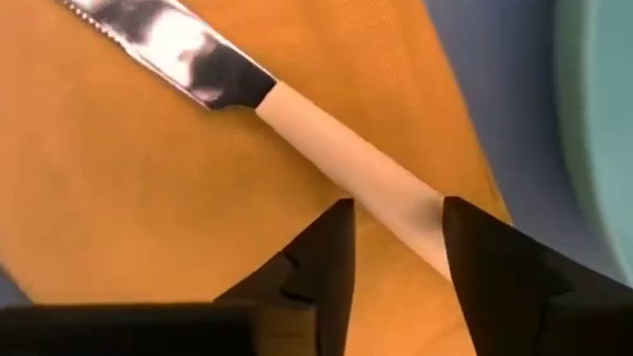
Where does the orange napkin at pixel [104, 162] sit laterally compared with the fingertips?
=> 6.9 cm left.
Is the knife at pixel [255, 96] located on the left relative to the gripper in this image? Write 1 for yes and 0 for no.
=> 1
